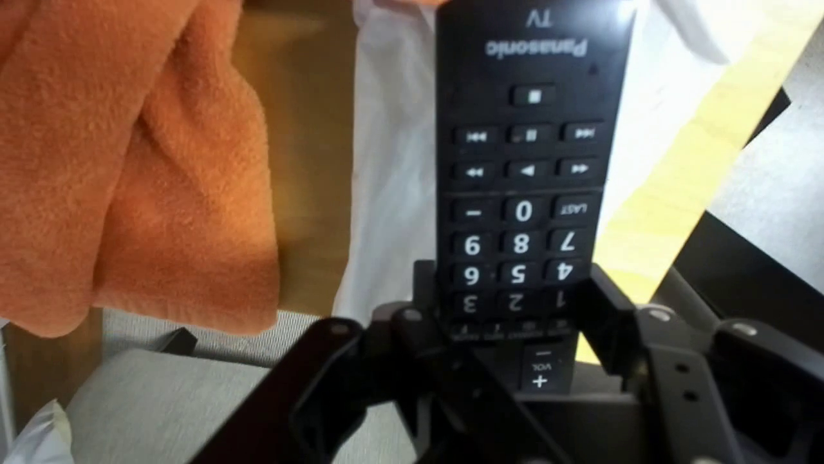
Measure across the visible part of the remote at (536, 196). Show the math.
Real size ≈ 4.7 cm
Endpoints: (437, 196), (602, 196)
Size in pixels = 602 - 437 = 165 px
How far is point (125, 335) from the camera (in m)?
1.131
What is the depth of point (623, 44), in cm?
11.7
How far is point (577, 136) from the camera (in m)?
0.127
